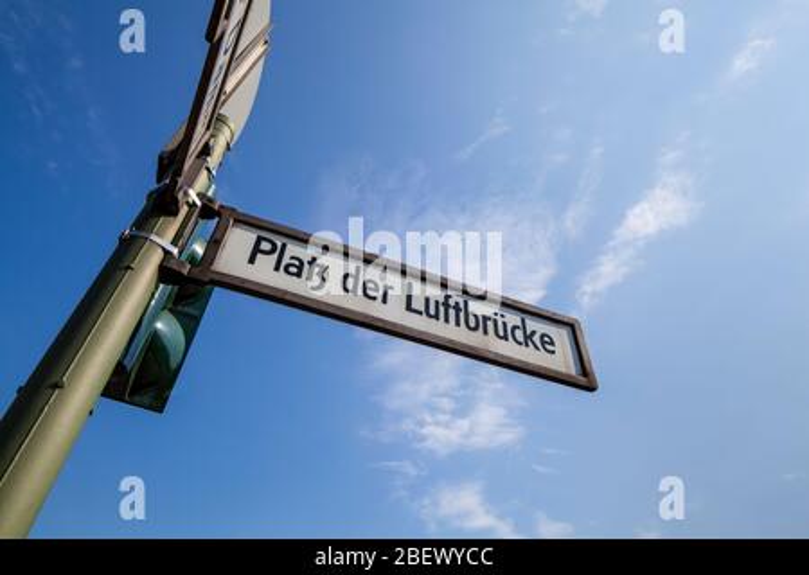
the metal clamp on pole at pixel (153, 239) longest dimension:
12 cm
deeper of the second street sign at pixel (392, 299) and the metal clamp on pole at pixel (153, 239):
The second street sign
